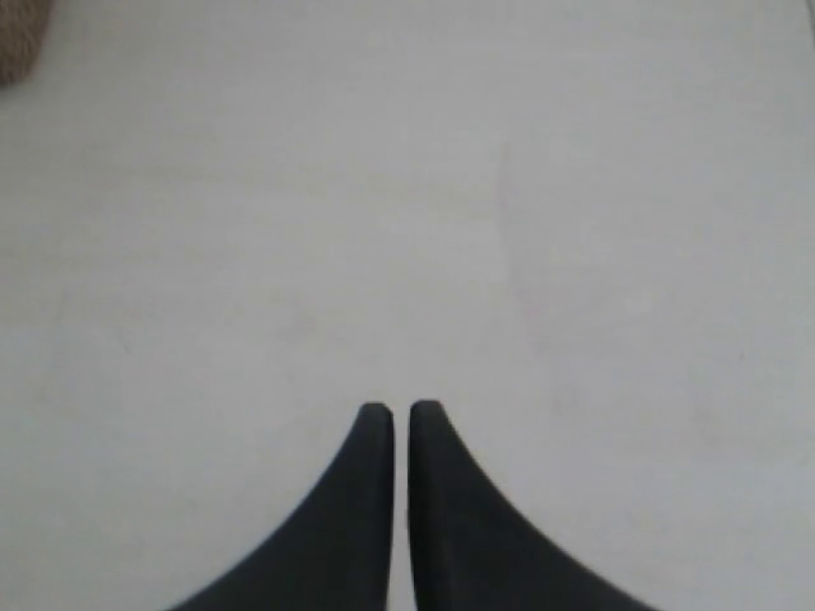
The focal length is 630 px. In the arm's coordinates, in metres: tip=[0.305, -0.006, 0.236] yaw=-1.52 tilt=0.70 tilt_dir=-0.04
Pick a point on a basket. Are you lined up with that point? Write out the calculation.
Basket: pixel (27, 45)
Where the gripper would land if lowered straight down: (357, 484)
Offset right in the image ≈ -0.213 m
Offset up in the image ≈ 0.251 m
Image right, in the arm's axes = (cos(yaw), sin(yaw)) = (cos(-1.52), sin(-1.52)) = (0.051, -0.999)
Image up, in the arm's axes = (-sin(yaw), cos(yaw)) = (0.999, 0.051)
Move = offset right × image right + offset up × image up = -0.213 × (0.051, -0.999) + 0.251 × (0.999, 0.051) = (0.240, 0.226) m
New position = tip + move = (0.305, -0.006) + (0.240, 0.226) = (0.545, 0.220) m
Distance to move = √(0.240² + 0.226²) = 0.330 m
Lined up (within 0.02 m)? 0.330 ≥ 0.02, so no
